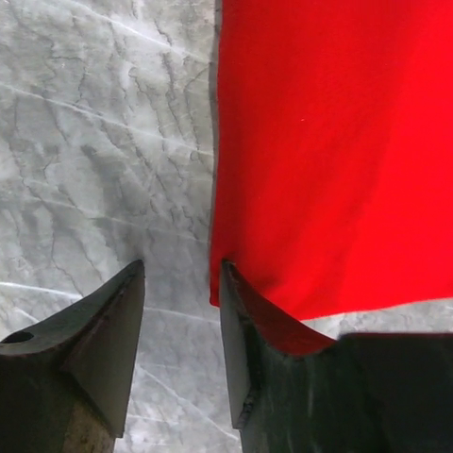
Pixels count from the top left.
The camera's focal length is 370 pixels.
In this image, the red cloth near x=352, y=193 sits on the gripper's right.
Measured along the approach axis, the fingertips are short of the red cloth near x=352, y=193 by 1.9 centimetres.
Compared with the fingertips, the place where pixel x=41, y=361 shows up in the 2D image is lower.
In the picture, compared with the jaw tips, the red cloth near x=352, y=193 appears higher.
